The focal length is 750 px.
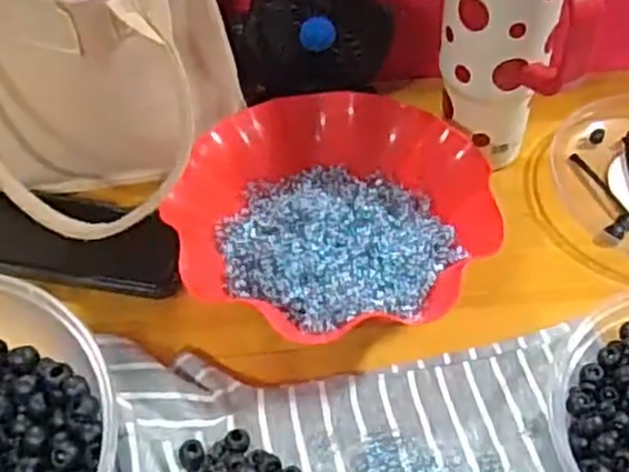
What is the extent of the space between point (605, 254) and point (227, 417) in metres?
0.308

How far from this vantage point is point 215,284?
508 millimetres

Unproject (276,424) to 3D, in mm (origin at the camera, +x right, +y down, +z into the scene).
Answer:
(-23, 119, 478)

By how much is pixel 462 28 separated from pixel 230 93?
179 mm

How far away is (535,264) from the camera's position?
565mm

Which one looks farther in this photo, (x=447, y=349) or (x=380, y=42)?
(x=380, y=42)

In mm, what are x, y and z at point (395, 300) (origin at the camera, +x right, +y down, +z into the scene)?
(52, 41, 481)

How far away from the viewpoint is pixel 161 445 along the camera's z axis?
468 millimetres

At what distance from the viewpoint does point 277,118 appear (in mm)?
601

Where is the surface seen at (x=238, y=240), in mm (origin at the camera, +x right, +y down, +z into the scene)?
(-53, 3, 545)

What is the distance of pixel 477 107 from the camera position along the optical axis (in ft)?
1.919

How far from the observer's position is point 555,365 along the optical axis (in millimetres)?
496

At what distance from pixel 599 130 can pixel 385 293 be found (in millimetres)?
292

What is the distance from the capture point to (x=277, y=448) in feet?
1.538

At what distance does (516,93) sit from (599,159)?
12.1cm

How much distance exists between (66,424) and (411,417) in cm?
20.5

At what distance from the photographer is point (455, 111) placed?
1.971 feet

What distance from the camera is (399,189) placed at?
588mm

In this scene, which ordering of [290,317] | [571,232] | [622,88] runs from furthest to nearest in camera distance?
[622,88] > [571,232] > [290,317]

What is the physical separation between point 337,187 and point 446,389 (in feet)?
0.580

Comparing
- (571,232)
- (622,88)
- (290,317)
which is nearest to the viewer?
(290,317)

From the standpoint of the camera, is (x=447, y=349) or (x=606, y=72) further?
(x=606, y=72)

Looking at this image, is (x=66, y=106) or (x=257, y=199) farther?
(x=257, y=199)
